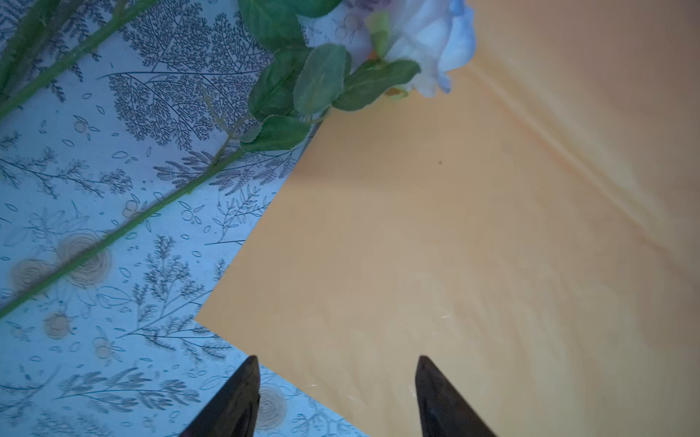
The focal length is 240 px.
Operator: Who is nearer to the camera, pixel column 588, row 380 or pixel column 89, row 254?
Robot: pixel column 89, row 254
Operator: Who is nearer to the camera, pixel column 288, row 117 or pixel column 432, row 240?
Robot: pixel column 288, row 117
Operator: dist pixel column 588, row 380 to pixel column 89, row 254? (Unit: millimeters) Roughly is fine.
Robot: 446
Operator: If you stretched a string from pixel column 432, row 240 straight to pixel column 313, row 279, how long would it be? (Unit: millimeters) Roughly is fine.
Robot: 104
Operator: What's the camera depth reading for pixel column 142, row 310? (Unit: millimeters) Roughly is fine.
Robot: 195
